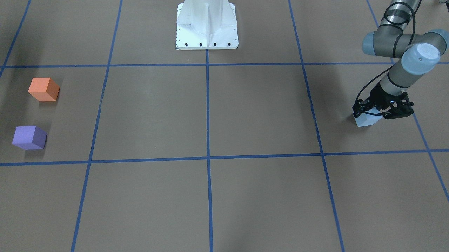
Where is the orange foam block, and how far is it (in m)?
(43, 89), 0.844 m
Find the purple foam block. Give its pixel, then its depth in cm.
(28, 138), 77.2 cm
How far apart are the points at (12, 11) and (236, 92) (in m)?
1.054
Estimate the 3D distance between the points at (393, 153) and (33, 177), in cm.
122.9
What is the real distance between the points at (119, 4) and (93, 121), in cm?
59.9
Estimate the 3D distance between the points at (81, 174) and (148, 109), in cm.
30.8
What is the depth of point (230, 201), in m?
0.779
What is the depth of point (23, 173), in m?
0.783
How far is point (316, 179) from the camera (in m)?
0.821
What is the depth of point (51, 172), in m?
0.788
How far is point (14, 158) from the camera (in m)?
0.802
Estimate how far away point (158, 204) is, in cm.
76.5
